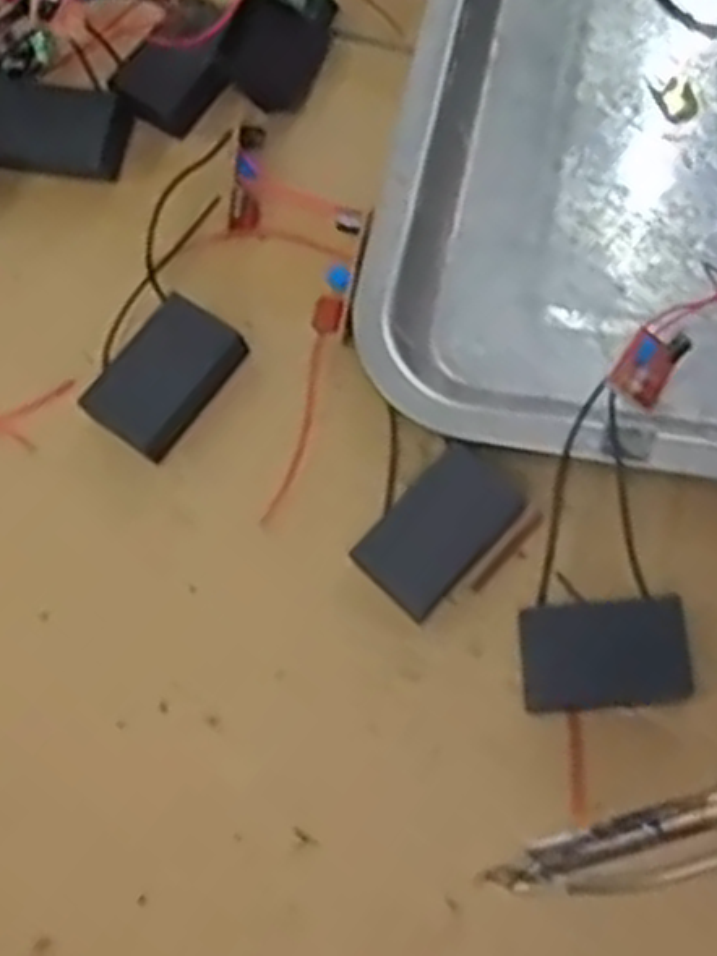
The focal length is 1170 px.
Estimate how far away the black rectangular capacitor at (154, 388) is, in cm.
37.8
